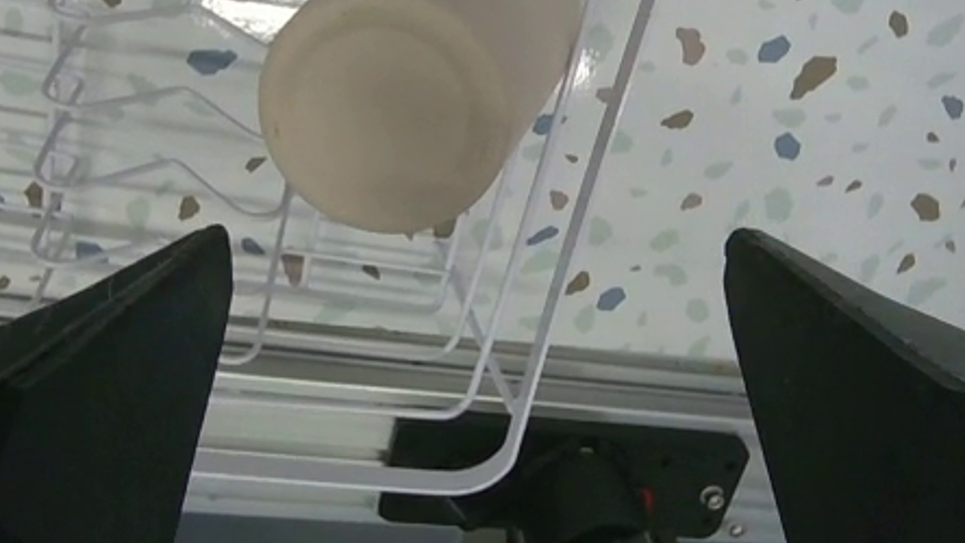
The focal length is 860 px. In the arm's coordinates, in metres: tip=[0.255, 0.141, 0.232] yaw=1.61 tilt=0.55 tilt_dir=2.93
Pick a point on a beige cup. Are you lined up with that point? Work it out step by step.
Beige cup: pixel (407, 81)
Going straight down, the gripper lands at: (445, 151)
Error right in the picture ≈ -0.007 m
Error up in the picture ≈ 0.016 m
Picture right, in the arm's axes = (cos(yaw), sin(yaw)) = (cos(1.61), sin(1.61)) = (-0.039, 0.999)
Picture up, in the arm's axes = (-sin(yaw), cos(yaw)) = (-0.999, -0.039)
Move = error right × picture right + error up × picture up = -0.007 × (-0.039, 0.999) + 0.016 × (-0.999, -0.039) = (-0.016, -0.008) m
Target = tip + move = (0.255, 0.141) + (-0.016, -0.008) = (0.239, 0.133) m
Distance to move = √((-0.016)² + (-0.008)²) = 0.018 m
Lined up (within 0.02 m)? 0.018 < 0.02, so yes
